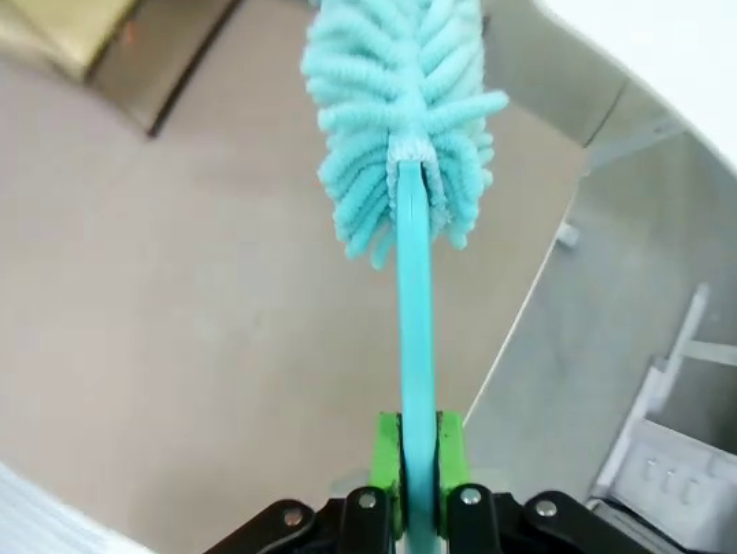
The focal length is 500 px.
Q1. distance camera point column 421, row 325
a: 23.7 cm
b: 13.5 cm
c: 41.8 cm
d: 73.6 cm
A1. b

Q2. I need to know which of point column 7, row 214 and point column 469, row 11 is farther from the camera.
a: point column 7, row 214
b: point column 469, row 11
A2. a

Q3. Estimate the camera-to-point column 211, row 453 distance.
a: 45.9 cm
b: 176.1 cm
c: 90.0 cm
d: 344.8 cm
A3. a

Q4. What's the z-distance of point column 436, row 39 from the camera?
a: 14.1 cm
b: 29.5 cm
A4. a

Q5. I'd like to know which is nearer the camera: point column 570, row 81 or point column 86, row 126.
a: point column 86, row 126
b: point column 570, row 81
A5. a

